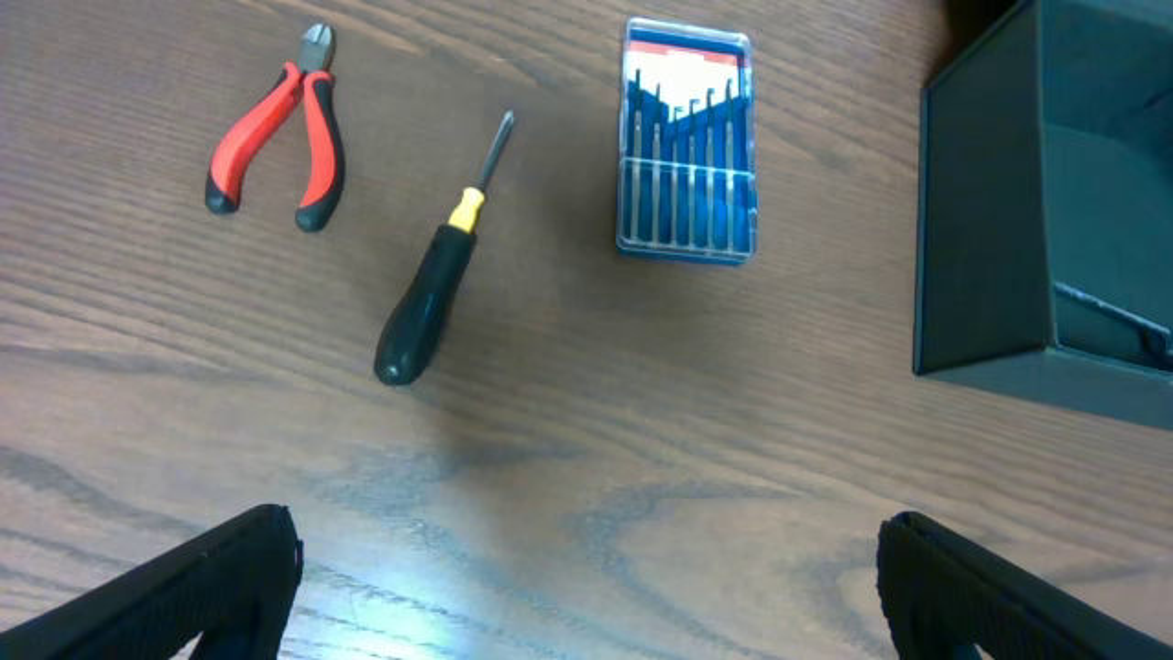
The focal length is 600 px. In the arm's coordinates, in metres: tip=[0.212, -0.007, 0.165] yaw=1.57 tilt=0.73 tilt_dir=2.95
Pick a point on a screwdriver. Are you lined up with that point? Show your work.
Screwdriver: pixel (413, 329)
Spot straight below the gripper: (521, 506)
Offset right in the picture ≈ -0.051 m
Offset up in the picture ≈ 0.076 m
Picture right, in the arm's axes = (cos(yaw), sin(yaw)) = (cos(1.57), sin(1.57)) = (0.001, 1.000)
Picture up, in the arm's axes = (-sin(yaw), cos(yaw)) = (-1.000, 0.001)
Move = offset right * picture right + offset up * picture up = -0.051 * (0.001, 1.000) + 0.076 * (-1.000, 0.001) = (-0.076, -0.051) m
Target = tip + move = (0.212, -0.007) + (-0.076, -0.051) = (0.136, -0.058) m
Distance to move = sqrt((-0.076)^2 + (-0.051)^2) = 0.092 m
Lined up (within 0.02 m)? 0.092 >= 0.02, so no
